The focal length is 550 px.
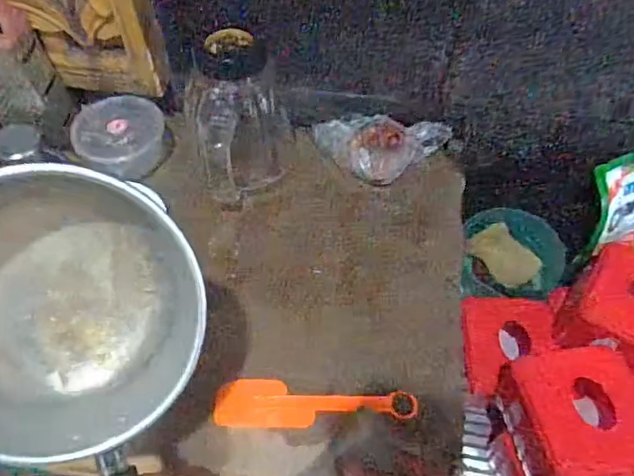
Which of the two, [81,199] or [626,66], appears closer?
[81,199]

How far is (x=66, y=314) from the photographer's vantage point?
40.2cm

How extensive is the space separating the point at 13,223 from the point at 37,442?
0.168 meters

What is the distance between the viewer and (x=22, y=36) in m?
0.627

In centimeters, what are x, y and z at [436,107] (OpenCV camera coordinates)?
(14.4, -16.1, 70.9)

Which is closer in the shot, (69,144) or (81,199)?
(81,199)

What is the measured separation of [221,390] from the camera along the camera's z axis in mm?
538

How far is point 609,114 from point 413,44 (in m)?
0.266

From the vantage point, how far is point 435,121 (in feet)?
2.343

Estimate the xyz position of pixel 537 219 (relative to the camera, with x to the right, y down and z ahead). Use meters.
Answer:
(0.314, -0.024, 0.830)

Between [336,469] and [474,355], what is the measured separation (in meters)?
0.434

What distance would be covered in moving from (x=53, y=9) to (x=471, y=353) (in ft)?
2.204

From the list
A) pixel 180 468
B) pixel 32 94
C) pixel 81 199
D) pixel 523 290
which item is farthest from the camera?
pixel 523 290

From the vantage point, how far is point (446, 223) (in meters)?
0.705

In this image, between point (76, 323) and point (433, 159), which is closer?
point (76, 323)

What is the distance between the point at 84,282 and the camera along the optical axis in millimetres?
404

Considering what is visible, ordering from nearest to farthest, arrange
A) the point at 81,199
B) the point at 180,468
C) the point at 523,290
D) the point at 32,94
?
the point at 81,199 → the point at 180,468 → the point at 32,94 → the point at 523,290

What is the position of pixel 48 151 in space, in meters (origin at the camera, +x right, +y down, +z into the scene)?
(-0.341, -0.108, 0.668)

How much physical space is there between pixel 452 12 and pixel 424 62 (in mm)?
61

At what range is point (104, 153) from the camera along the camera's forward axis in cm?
67.6

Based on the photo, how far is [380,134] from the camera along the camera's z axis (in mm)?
688

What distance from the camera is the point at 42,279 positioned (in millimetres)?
392

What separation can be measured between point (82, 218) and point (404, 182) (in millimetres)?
432
